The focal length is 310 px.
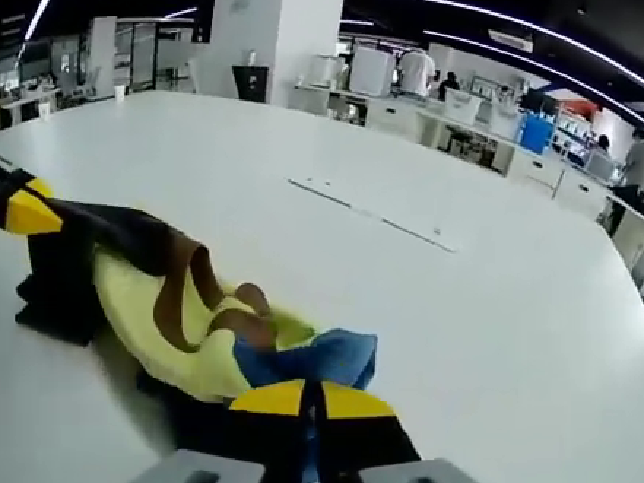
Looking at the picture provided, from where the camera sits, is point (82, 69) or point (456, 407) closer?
point (456, 407)

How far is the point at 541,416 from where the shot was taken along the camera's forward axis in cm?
18.7

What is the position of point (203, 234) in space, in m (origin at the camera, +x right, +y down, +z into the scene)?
(-0.140, -0.008, 0.347)

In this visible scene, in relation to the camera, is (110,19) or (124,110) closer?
(124,110)

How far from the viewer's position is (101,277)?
176 millimetres

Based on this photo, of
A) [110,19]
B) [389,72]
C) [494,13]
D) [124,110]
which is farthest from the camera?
[110,19]

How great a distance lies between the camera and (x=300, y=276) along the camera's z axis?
0.311 meters

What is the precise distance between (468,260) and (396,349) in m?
0.205

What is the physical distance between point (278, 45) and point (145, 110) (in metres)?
1.860

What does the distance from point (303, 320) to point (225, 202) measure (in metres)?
0.238

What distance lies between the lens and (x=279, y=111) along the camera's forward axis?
1105 millimetres

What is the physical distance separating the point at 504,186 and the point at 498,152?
383.1cm

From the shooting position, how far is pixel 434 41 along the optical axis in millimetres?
5254

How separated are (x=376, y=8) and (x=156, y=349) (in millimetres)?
6693

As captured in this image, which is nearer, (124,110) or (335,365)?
(335,365)

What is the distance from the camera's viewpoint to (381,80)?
2151 millimetres

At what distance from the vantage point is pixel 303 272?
31.8 centimetres

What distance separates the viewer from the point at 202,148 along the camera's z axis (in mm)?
622

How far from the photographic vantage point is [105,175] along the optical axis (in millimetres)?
454

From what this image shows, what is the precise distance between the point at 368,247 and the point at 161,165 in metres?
0.415

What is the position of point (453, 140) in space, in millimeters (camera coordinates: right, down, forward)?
(1917, -1451, 4016)

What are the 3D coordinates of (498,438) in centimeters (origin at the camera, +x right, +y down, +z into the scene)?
(13.9, 15.2, 17.4)

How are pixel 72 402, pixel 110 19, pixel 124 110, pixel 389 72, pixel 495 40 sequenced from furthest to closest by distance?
pixel 495 40 → pixel 110 19 → pixel 389 72 → pixel 124 110 → pixel 72 402
